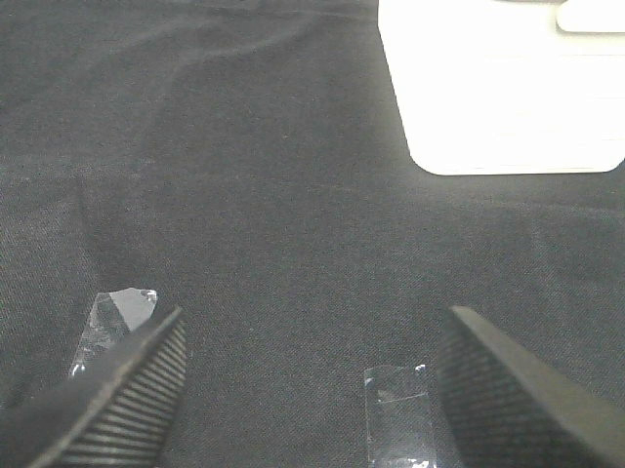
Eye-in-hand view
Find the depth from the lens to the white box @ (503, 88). 38.5 cm.
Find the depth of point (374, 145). 47.7 cm.
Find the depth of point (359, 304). 36.7 cm.
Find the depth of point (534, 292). 38.3 cm.
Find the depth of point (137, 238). 38.9 cm.
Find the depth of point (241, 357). 33.8 cm.
